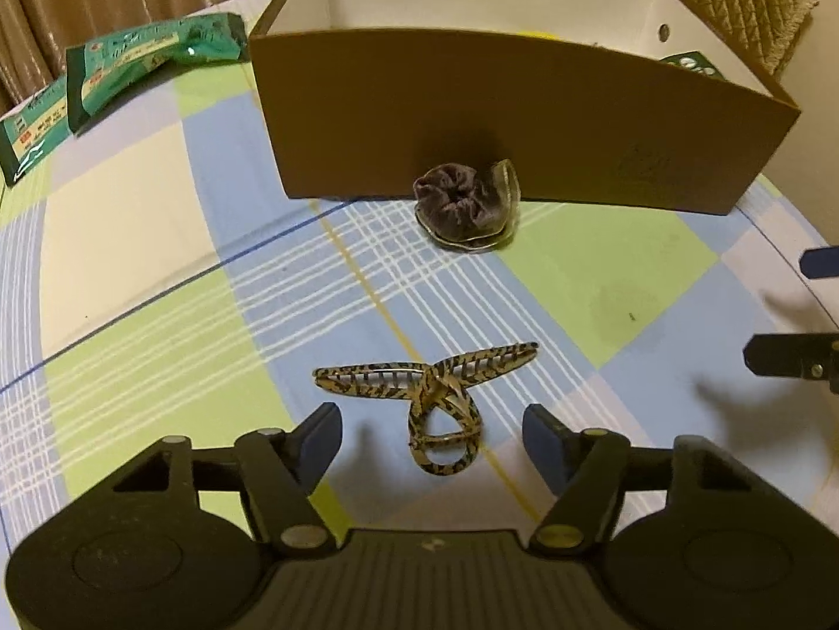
### Find the true width of the dark scrunchie seen at (x=459, y=203).
a: 4.1 centimeters
b: 1.9 centimeters
a: 4.1 centimeters

### I want to know how far the brown cardboard box seen at (x=394, y=60) is from the camera.
a: 61.3 centimeters
b: 17.7 centimeters
c: 114.0 centimeters
d: 33.0 centimeters
b: 17.7 centimeters

